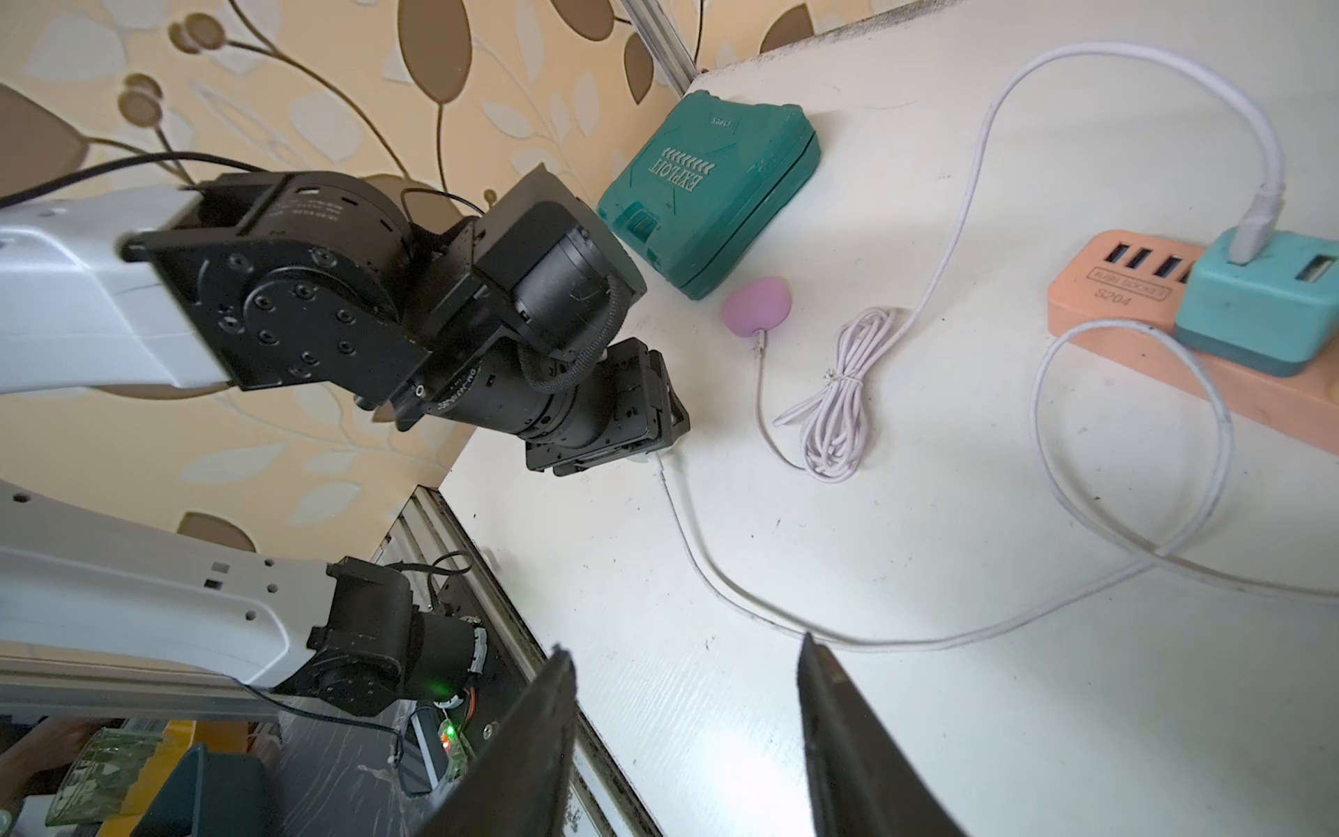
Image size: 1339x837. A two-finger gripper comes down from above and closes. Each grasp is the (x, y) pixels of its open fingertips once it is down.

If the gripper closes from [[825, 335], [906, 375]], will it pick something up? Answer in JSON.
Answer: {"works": true}

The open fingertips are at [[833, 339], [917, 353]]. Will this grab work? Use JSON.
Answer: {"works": true}

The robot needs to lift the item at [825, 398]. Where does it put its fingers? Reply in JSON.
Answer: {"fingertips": [[827, 343], [909, 365]]}

